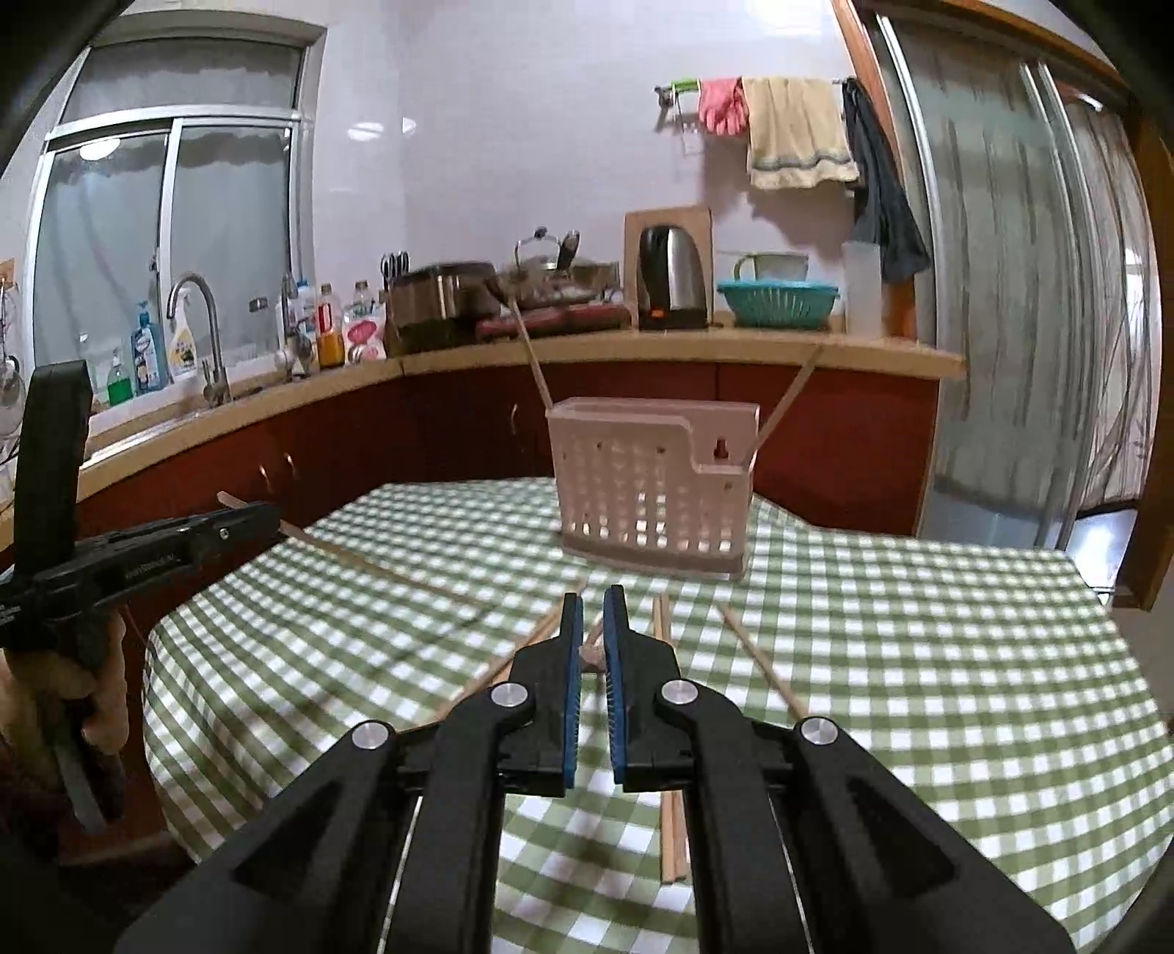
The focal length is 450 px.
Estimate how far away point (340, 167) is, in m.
1.141
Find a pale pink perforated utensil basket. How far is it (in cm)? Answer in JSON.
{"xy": [654, 485], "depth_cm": 37.7}
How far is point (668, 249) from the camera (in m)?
0.778
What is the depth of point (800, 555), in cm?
40.7
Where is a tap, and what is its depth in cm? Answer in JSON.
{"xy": [218, 392], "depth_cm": 87.9}
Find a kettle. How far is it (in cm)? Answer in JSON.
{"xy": [670, 279], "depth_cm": 80.3}
